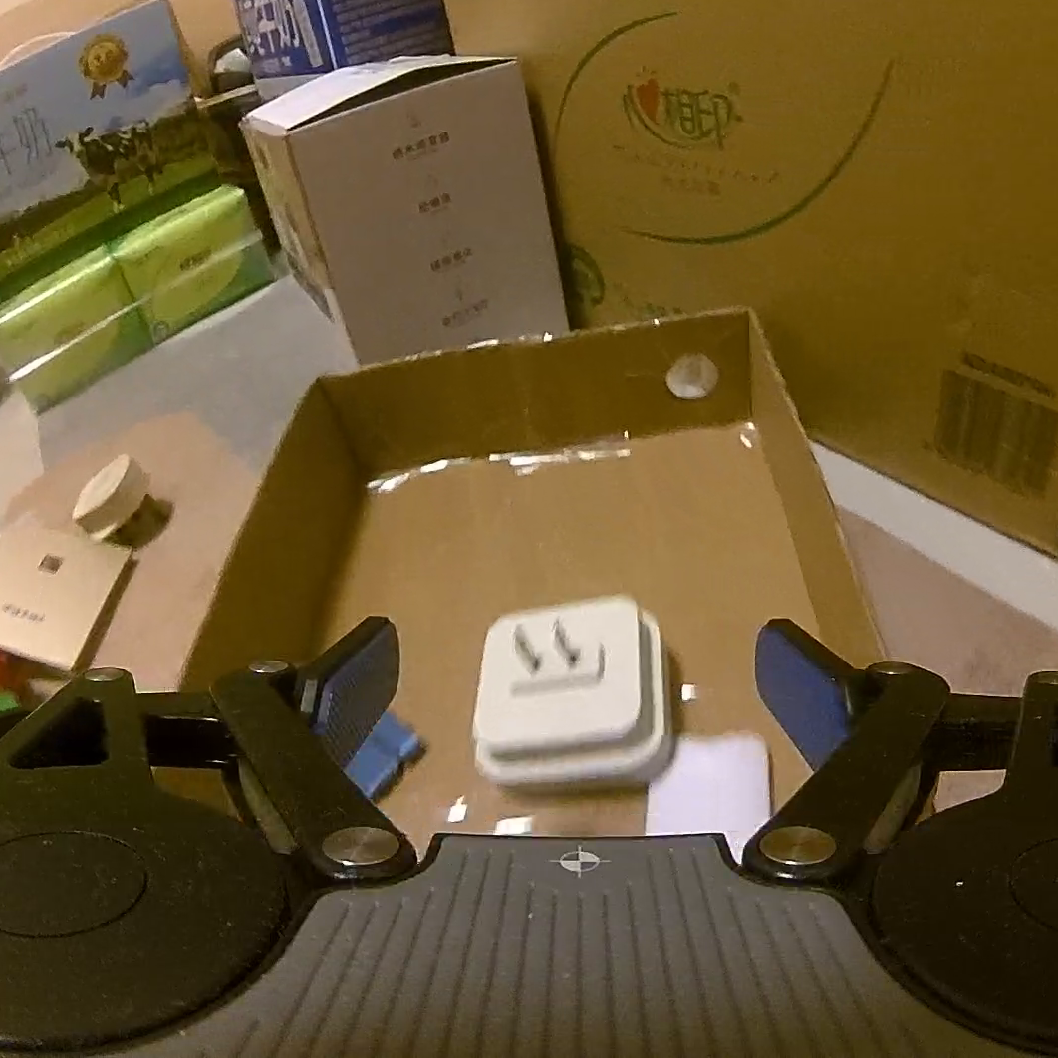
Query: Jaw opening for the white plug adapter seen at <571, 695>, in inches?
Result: Around 2.5 in, I'd say.
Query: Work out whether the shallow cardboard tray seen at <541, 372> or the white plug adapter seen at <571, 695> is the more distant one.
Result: The shallow cardboard tray, I'd say.
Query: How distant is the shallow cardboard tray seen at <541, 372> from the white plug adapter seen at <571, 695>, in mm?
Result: It comes to 166 mm.
